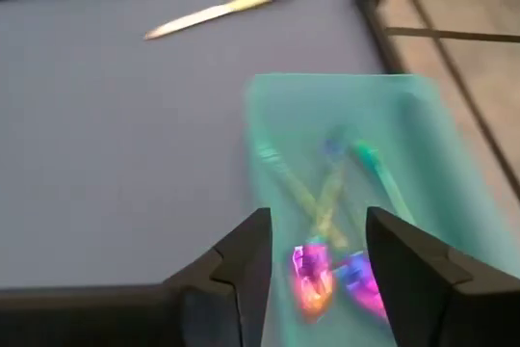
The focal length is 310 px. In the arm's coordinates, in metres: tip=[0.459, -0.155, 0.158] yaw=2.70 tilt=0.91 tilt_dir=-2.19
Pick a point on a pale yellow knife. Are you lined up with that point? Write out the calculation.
Pale yellow knife: at (196, 19)
Where the gripper would land if it went straight down: (254, 296)
Gap right in the image ≈ -0.085 m
Gap up in the image ≈ 0.287 m
Image right, in the arm's axes = (cos(yaw), sin(yaw)) = (cos(2.70), sin(2.70)) = (-0.904, 0.427)
Image up, in the arm's axes = (-sin(yaw), cos(yaw)) = (-0.427, -0.904)
Move = gap right * image right + gap up * image up = -0.085 * (-0.904, 0.427) + 0.287 * (-0.427, -0.904) = (-0.046, -0.296) m
Target = tip + move = (0.459, -0.155) + (-0.046, -0.296) = (0.413, -0.451) m
Distance to move = sqrt((-0.046)^2 + (-0.296)^2) = 0.300 m
Lined up (within 0.02 m)? 0.300 >= 0.02, so no
